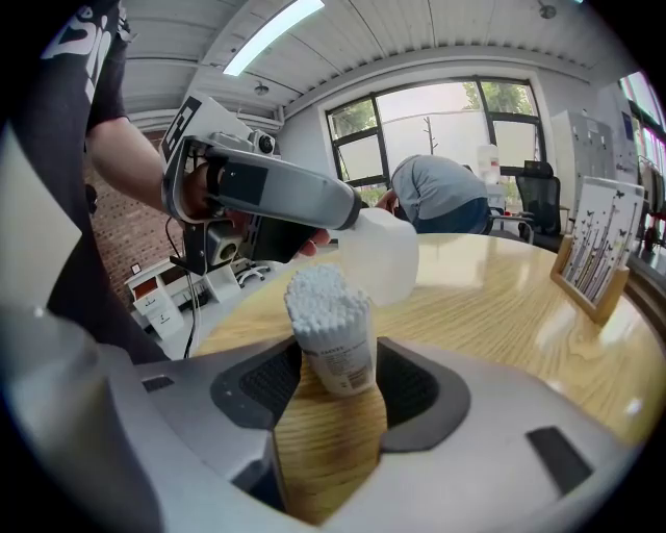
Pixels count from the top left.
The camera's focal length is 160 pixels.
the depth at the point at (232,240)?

12.1 cm.

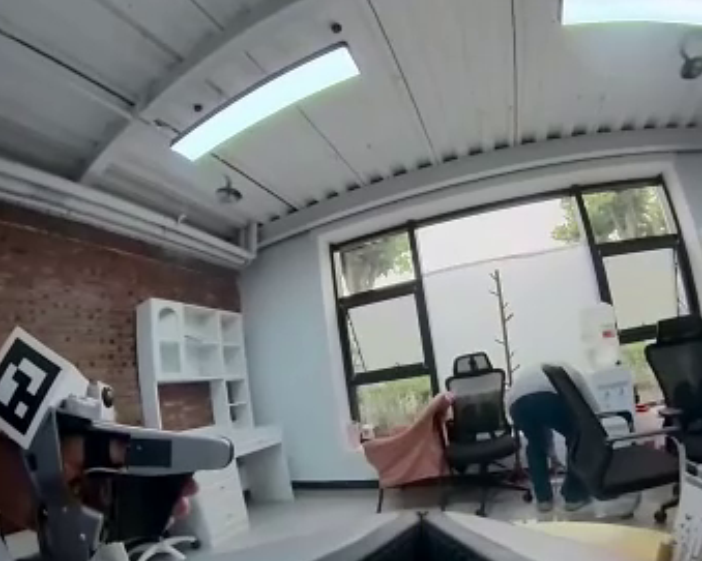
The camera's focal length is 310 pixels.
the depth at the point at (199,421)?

281.2 cm.

